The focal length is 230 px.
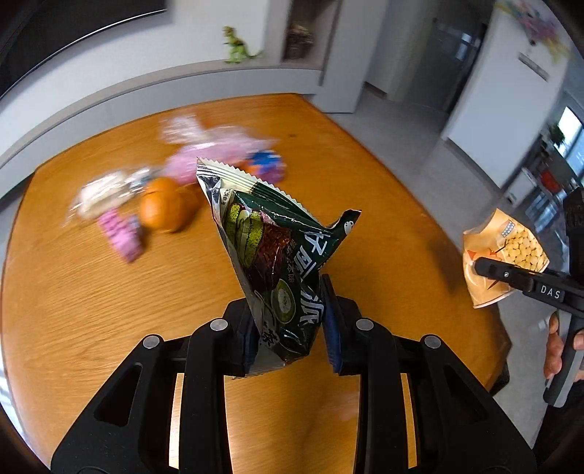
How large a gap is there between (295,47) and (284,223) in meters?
1.517

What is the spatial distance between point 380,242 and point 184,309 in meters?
0.249

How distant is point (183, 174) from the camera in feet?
0.822

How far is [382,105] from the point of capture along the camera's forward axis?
1.928 meters

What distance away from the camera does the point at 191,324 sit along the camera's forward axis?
19.0cm

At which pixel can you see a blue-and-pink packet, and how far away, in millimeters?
(266, 164), 280 millimeters

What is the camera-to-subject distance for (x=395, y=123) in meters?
1.698

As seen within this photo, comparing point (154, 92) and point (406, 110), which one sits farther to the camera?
point (406, 110)

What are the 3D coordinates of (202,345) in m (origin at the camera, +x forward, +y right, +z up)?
(0.064, -0.030, -0.037)

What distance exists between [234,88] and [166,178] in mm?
1132

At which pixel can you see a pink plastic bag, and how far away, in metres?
(208,146), 0.245 metres

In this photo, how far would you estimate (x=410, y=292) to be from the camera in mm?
246

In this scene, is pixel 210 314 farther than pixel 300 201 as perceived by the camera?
No

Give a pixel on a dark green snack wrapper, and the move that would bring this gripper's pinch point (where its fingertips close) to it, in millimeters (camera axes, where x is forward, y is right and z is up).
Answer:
(270,248), offset (-38, -9, 29)

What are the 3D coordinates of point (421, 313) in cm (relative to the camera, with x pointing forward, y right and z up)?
(23.1, 15.7, -9.7)

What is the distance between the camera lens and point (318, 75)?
119.9cm

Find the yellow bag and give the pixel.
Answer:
(511, 251)

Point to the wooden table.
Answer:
[91, 291]

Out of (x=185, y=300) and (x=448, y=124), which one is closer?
(x=185, y=300)

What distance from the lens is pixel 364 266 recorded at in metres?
0.258

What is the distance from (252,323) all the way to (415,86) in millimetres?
3236

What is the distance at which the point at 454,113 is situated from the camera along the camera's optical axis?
1.551 meters
